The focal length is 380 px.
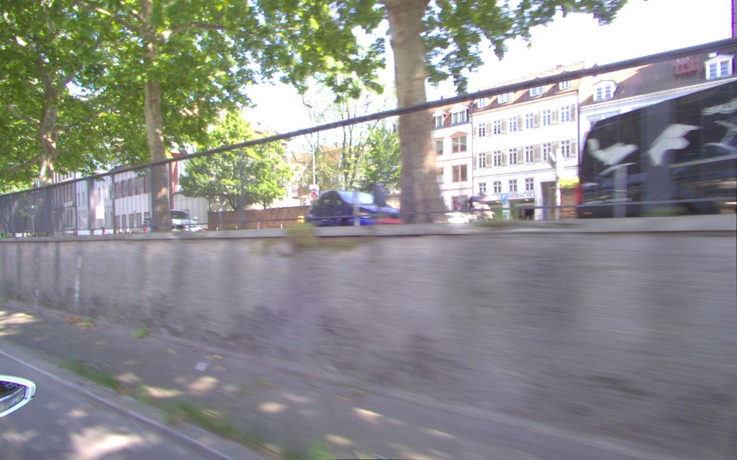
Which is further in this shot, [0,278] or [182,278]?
[0,278]

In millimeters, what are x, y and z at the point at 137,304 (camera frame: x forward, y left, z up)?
(5471, 3359, -936)

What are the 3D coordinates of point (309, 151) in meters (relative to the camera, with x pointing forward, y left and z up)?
(3.90, 0.62, 0.85)

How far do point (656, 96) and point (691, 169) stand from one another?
0.48 meters

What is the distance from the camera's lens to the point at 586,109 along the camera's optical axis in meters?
2.57

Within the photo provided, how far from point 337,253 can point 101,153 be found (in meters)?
31.5

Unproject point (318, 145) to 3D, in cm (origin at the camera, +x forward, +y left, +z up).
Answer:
(384, 52, 89)

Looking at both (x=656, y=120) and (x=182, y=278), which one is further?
(x=182, y=278)

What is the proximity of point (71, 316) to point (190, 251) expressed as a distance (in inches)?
142

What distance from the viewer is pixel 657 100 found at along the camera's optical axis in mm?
2317

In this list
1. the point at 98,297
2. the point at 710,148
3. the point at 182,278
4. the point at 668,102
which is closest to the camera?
the point at 668,102

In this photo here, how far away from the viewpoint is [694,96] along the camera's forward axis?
2277 millimetres

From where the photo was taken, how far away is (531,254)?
8.67 ft

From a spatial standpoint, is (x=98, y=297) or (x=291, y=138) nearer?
(x=291, y=138)

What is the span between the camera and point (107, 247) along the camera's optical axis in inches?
237

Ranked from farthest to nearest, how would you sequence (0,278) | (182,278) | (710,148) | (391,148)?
(0,278) > (710,148) > (182,278) > (391,148)

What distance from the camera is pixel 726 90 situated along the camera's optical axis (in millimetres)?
2232

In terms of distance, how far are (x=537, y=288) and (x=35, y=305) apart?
30.8 feet

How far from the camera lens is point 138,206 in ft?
18.9

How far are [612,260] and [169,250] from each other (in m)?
5.03

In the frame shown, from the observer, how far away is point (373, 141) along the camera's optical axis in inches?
136

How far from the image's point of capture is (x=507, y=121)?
2828 millimetres

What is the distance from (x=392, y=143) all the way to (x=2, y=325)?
7.01 m
